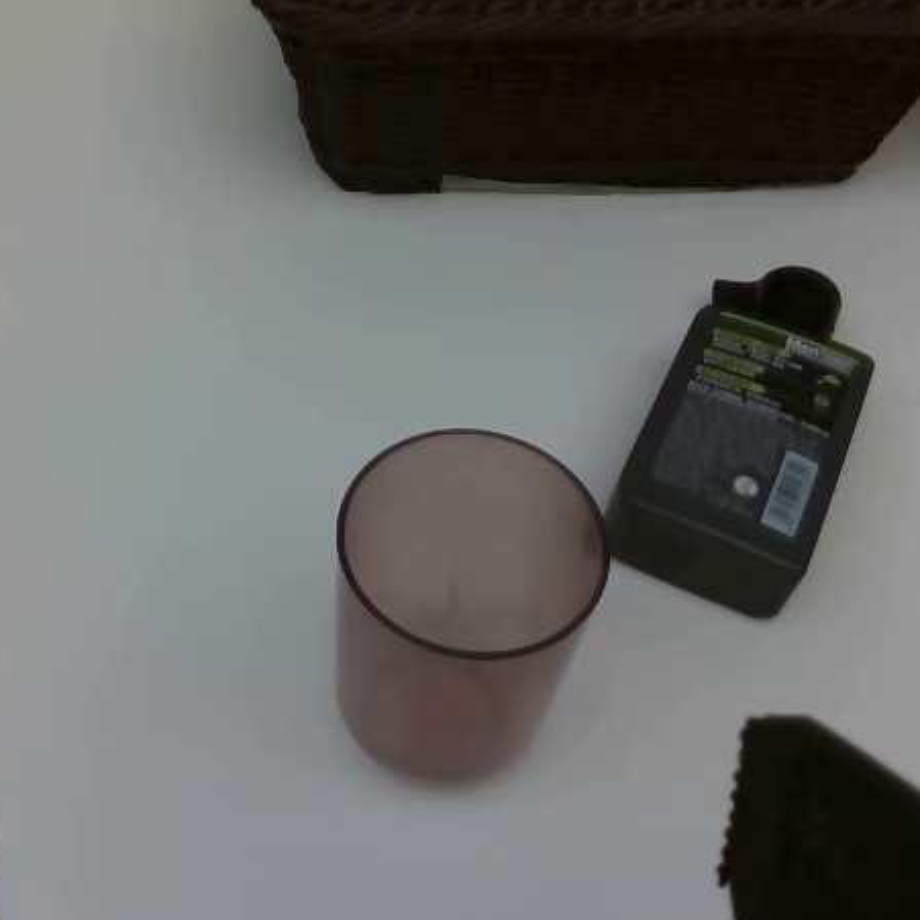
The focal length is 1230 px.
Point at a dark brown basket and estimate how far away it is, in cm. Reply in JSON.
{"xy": [598, 111], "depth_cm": 46.7}
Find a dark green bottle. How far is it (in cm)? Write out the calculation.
Position in the image: (741, 455)
Opposite edges: (659, 393), (841, 468)
Size in the image = √((841 − 659)² + (468 − 393)²) = 197 px
Actual size ≈ 6.1 cm
Distance from the camera = focal length × actual size ÷ size in the image = 1230 × 6.1 ÷ 197 = 38.1 cm
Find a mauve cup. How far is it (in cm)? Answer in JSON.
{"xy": [472, 598], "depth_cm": 36.5}
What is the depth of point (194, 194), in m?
0.511
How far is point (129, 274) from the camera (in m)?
0.483
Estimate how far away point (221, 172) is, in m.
0.520
